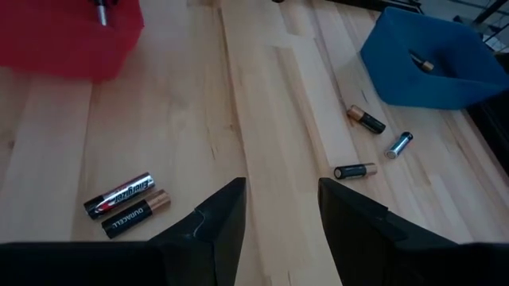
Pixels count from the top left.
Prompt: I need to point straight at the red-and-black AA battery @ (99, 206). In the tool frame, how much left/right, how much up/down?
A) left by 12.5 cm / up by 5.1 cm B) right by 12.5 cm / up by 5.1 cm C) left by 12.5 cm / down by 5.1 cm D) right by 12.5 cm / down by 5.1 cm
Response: C

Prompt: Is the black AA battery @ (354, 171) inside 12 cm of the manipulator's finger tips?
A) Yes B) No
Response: B

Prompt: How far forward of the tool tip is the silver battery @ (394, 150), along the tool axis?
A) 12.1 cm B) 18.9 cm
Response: B

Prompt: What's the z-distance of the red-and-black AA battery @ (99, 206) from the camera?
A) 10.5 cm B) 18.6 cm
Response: B

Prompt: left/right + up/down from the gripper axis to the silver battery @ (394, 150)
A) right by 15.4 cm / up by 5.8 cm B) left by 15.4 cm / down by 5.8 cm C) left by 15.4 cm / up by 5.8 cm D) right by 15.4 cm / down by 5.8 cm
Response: D

